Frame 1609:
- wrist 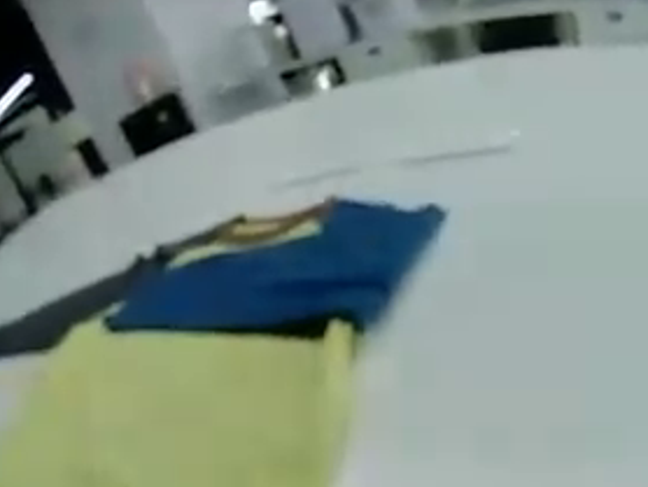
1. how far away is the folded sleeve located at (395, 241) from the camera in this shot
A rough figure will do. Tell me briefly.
It's roughly 36 cm from the lens.
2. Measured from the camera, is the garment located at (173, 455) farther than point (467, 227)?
No.
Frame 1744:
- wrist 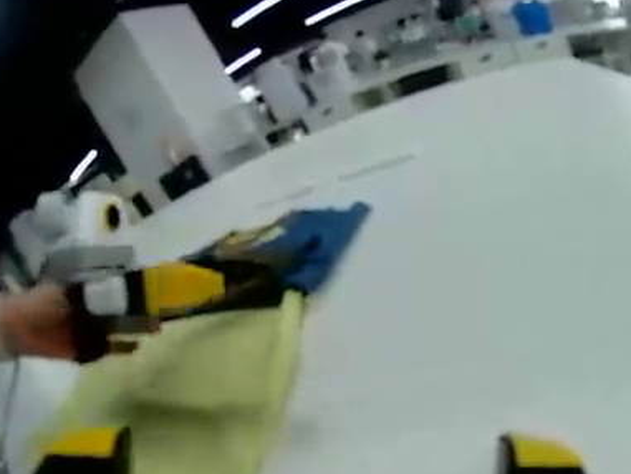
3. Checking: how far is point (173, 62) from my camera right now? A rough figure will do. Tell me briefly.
Around 274 cm.
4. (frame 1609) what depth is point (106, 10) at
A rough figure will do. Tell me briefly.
266 cm.
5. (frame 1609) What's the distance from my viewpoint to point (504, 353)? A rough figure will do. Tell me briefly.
I'd say 23 cm.
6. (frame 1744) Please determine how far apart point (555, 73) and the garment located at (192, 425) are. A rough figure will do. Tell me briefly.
They're about 88 cm apart.
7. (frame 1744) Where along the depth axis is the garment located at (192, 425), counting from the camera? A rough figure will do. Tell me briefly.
Somewhere near 20 cm.
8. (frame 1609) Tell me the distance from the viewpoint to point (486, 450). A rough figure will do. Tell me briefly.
Close to 19 cm.
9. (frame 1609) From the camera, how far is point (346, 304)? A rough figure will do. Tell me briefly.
Maybe 30 cm.
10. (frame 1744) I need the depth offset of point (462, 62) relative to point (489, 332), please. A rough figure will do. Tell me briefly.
About 176 cm.
